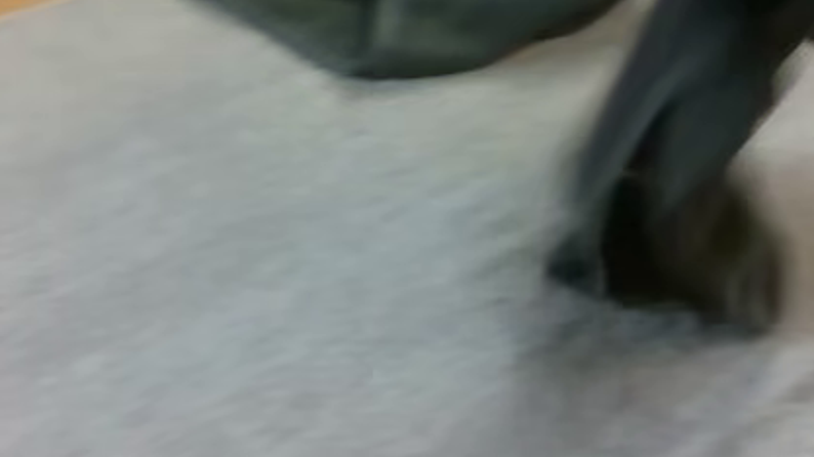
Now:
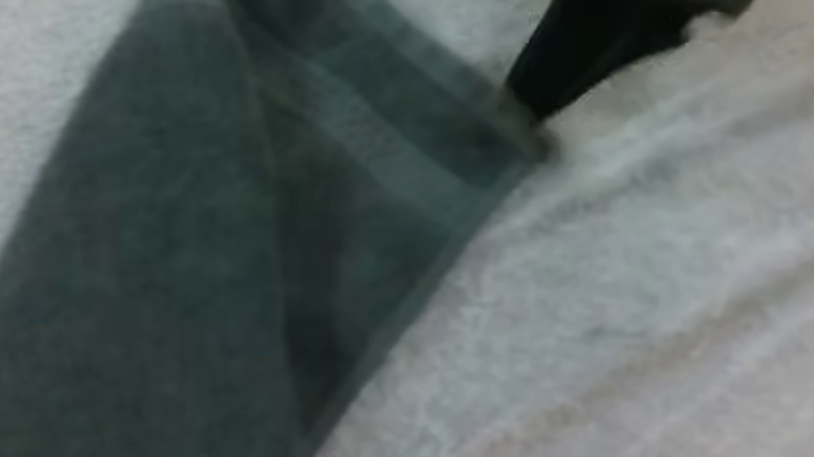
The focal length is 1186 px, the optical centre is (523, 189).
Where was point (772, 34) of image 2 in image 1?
[813, 292]
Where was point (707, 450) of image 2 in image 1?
out of view
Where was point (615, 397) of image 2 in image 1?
out of view
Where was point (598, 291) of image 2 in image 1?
out of view
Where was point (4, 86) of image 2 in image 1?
out of view
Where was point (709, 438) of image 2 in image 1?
out of view
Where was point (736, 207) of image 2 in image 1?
out of view
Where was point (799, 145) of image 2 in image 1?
out of view
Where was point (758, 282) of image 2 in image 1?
out of view
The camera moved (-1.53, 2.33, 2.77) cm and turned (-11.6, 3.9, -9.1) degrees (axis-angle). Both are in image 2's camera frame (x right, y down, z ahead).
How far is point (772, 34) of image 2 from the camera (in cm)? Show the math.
Same point in image 1: (813, 292)
Lens distortion: small
Without the rotation = (813, 292) rotated by (11.6, -3.9, 9.1) degrees = (728, 90)
Parallax in y = 90 - 34 = 56 px
Pixels from centre = 90 - 189 = -99 px
Depth = (focal length * move down - pixels from centre * move ahead) / parallax = (1186 * 2.33 - (-99) * 2.77) / 56 = (2763.38 - (-274.23)) / 56 = 3037.61 / 56 = 54.2 cm
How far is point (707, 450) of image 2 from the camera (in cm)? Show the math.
Same point in image 1: out of view, so can't triangulate
Depth by eye ≈ 41.2 cm
